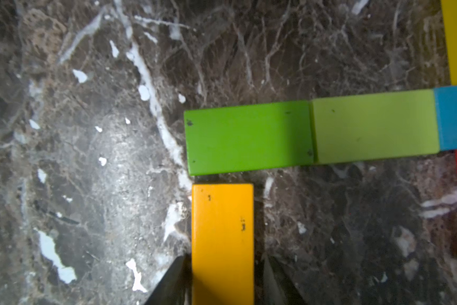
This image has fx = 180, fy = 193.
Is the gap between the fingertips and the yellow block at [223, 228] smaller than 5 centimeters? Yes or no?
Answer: yes
